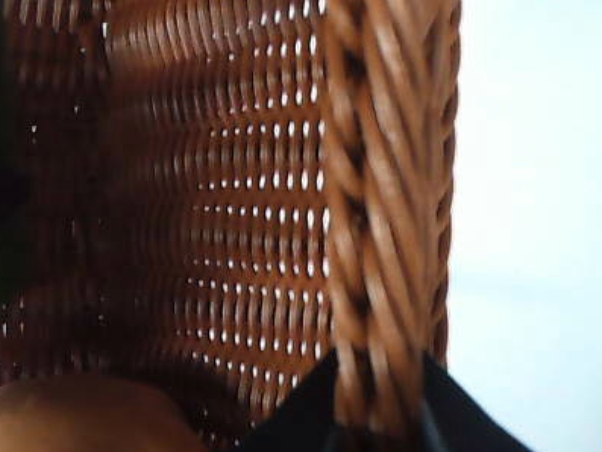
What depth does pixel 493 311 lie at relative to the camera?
0.311m

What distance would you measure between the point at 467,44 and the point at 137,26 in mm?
197

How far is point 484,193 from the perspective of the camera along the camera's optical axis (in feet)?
1.087

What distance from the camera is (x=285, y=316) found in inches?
7.32

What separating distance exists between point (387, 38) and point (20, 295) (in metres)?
0.167

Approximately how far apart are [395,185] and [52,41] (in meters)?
0.172

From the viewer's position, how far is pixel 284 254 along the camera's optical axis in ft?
0.613

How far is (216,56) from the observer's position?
204mm

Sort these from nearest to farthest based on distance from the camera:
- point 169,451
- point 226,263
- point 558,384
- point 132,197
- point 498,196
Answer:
point 169,451 → point 226,263 → point 132,197 → point 558,384 → point 498,196

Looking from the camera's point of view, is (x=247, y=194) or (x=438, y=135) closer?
(x=438, y=135)

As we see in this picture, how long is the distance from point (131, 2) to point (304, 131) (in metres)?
0.088

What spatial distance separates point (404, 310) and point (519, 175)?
0.789ft

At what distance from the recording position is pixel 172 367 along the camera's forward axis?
22.1cm

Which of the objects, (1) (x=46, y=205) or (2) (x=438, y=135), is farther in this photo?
(1) (x=46, y=205)

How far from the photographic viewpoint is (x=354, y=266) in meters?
0.104

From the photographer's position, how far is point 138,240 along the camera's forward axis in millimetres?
234

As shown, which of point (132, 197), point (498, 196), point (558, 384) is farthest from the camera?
point (498, 196)

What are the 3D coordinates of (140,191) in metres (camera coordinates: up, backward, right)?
(0.011, -0.232, -0.052)

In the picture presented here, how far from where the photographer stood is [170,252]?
0.222 meters

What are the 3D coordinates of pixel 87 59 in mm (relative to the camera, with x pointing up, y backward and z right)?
(56, -241, -71)

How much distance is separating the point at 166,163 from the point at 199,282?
40mm

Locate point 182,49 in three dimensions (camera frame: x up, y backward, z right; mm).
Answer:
(54, -214, -36)
